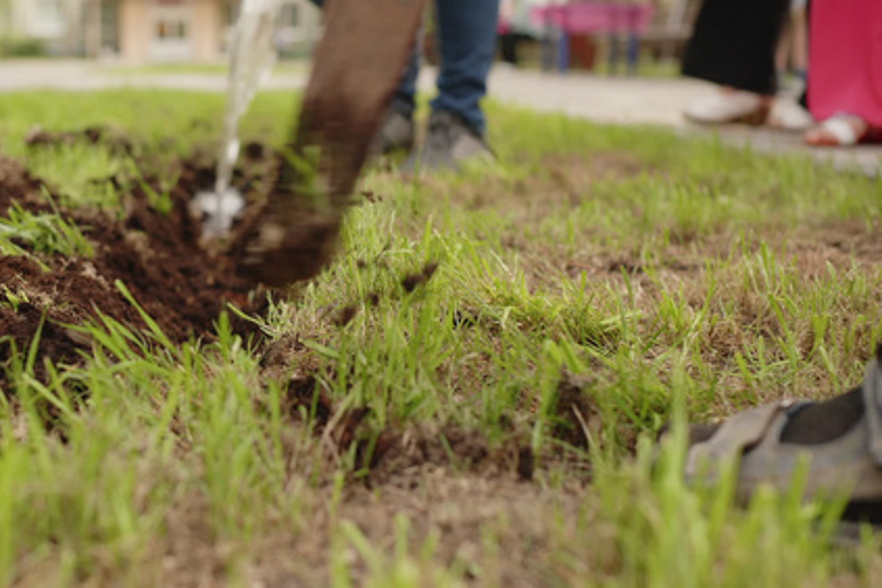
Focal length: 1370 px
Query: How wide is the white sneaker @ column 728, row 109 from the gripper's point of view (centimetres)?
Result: About 8 centimetres
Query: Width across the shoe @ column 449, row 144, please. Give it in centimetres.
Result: About 12 centimetres
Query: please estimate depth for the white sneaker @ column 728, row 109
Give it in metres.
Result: About 3.54 metres
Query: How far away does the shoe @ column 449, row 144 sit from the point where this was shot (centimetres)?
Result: About 268 centimetres
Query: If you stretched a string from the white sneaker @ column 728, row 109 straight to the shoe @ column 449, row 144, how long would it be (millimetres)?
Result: About 1190 millimetres
